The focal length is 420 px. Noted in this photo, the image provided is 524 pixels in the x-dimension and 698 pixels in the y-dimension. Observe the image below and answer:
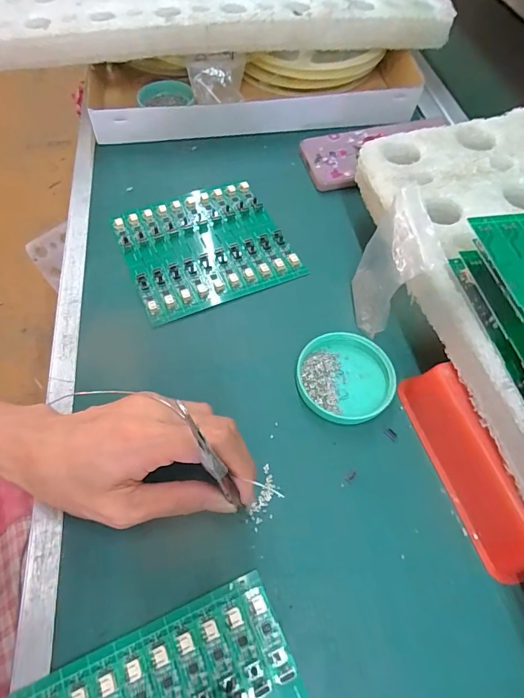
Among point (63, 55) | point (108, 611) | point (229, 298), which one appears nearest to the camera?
point (108, 611)

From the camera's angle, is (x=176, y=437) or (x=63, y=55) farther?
(x=63, y=55)

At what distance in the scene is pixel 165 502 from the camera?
222 millimetres

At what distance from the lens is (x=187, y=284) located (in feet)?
1.128

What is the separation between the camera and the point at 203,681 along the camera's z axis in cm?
21.3

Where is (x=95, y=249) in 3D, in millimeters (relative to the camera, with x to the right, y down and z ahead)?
(-151, -89, 361)

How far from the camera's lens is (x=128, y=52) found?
1.413ft

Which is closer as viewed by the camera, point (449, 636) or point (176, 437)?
point (176, 437)

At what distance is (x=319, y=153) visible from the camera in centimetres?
42.4

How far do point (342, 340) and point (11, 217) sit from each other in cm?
159.5

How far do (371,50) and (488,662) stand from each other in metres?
0.550

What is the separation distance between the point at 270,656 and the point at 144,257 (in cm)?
29.7

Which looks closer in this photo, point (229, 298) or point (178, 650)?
point (178, 650)

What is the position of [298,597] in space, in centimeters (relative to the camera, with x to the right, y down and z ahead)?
(1.9, 13.8, 23.9)

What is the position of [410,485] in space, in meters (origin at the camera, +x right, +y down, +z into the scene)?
(0.091, 0.086, 0.274)

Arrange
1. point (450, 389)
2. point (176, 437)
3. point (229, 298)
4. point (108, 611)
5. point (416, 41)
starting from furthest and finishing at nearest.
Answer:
point (416, 41), point (229, 298), point (450, 389), point (108, 611), point (176, 437)

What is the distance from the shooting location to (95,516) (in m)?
0.215

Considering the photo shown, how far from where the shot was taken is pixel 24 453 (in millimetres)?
214

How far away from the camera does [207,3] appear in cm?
44.6

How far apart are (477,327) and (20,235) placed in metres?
1.602

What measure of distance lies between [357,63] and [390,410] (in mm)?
411

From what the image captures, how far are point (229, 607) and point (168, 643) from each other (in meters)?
0.036

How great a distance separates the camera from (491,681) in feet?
0.747
